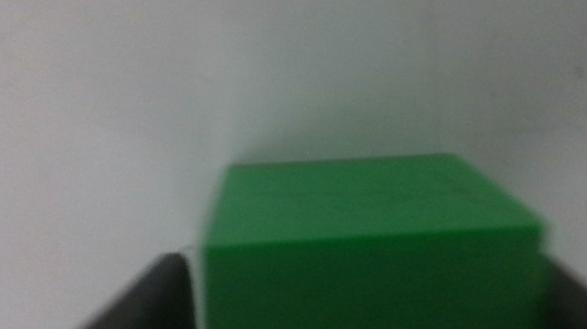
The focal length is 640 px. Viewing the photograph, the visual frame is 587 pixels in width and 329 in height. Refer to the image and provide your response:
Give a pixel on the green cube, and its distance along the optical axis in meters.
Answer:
(368, 261), 0.097 meters

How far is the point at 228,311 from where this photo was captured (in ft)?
0.319

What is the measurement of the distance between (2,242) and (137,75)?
45mm

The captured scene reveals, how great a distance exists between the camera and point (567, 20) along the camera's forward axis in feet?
0.443

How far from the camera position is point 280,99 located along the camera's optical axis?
13.5 cm

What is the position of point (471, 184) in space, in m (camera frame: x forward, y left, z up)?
(0.126, -0.035, -0.004)

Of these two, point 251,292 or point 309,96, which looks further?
point 309,96

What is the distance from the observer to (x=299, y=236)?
97 millimetres

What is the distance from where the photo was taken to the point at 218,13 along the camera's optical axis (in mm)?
131

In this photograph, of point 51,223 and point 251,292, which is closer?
point 251,292

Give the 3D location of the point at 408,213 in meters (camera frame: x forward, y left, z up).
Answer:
(0.106, -0.019, -0.008)

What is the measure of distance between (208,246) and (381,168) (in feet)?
0.164

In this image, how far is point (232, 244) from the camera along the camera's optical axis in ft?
0.311

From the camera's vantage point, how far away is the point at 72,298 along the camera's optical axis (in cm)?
14.3

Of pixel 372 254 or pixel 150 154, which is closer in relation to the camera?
pixel 372 254

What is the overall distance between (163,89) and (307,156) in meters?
0.033

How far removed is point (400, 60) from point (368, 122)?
15 mm

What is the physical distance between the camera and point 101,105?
134 mm
